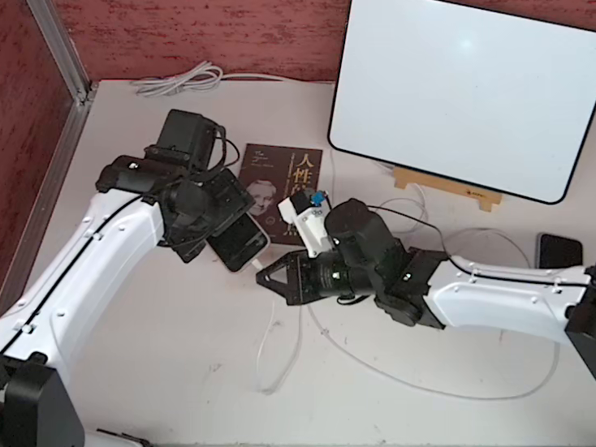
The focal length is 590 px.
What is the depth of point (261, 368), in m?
0.863
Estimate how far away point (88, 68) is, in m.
1.242
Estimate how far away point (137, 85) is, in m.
1.198
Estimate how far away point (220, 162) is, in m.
0.720
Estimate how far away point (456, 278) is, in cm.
61.8
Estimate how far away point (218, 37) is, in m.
1.174
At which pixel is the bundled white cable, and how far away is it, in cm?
(200, 76), 121.8 cm
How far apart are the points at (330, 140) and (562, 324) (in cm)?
61.1
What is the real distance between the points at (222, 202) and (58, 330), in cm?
32.1
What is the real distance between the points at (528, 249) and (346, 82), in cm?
41.9
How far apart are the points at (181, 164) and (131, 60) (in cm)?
65.3
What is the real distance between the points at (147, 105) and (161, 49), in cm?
11.6
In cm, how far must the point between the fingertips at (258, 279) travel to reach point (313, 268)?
11.2
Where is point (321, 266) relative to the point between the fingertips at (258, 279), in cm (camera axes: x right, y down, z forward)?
8.9, -3.4, -7.4
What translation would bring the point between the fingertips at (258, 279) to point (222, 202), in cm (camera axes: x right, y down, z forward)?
-3.8, -11.5, -6.8
